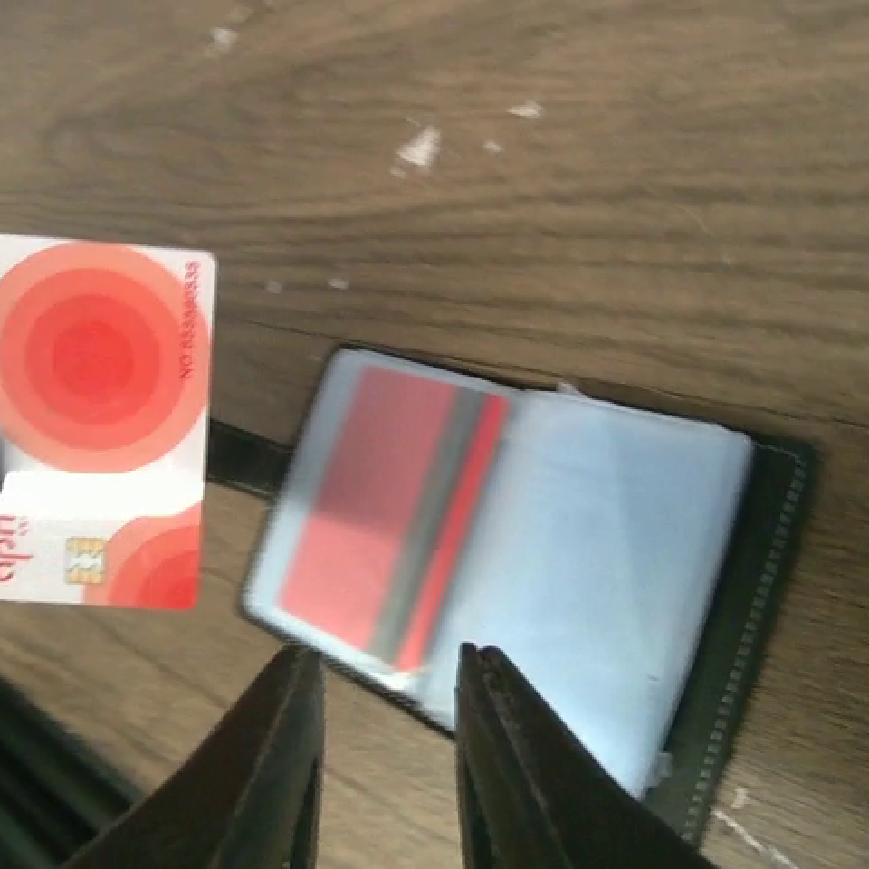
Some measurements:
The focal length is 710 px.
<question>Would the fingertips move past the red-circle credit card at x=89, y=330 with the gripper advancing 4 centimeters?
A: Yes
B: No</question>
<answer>B</answer>
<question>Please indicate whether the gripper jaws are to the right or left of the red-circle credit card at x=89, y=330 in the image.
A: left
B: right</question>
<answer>B</answer>
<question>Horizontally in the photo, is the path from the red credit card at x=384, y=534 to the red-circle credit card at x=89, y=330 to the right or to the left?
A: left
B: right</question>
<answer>A</answer>
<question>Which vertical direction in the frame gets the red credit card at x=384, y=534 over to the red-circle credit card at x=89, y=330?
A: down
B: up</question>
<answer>B</answer>
